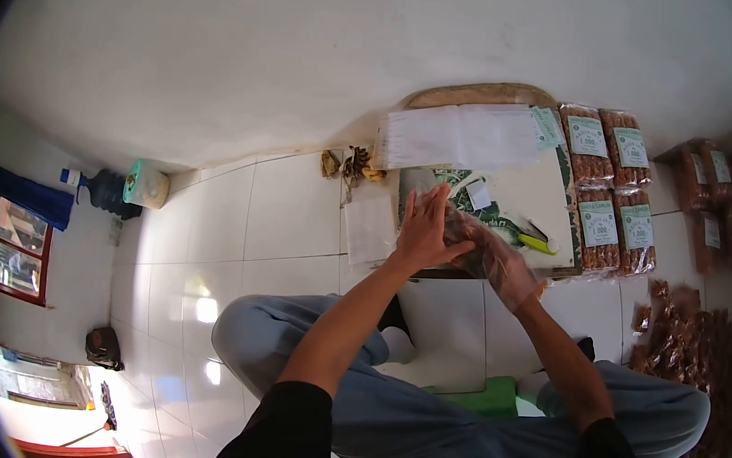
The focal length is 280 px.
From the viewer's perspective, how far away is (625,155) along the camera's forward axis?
41.4cm

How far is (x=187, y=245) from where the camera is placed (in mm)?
1100

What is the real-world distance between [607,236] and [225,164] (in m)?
1.398

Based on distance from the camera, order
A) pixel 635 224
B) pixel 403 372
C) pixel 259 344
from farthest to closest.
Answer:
pixel 403 372, pixel 635 224, pixel 259 344

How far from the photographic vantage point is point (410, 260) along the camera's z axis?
489mm

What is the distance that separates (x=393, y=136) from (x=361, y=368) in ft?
1.657

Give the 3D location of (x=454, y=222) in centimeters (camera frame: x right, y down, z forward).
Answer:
(17.0, -1.2, 52.5)

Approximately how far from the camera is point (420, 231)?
511 millimetres

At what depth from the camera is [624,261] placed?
424 mm

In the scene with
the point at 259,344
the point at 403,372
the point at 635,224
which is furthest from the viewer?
the point at 403,372

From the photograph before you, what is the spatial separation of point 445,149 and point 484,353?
0.510 meters

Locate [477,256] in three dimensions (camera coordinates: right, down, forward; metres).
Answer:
(0.197, 0.049, 0.469)

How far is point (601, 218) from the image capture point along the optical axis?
1.492 feet

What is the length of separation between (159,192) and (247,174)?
2.309 feet

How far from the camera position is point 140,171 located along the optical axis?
1197 mm

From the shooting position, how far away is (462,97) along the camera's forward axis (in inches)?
22.43

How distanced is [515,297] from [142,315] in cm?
168.7

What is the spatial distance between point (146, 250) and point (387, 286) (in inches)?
60.57

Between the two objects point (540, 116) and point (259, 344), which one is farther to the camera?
point (540, 116)

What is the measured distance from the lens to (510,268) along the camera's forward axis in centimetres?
41.3

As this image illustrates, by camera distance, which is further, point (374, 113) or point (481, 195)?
point (374, 113)

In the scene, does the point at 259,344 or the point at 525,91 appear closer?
the point at 259,344

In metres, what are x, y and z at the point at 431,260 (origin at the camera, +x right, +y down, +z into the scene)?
(0.119, 0.057, 0.499)
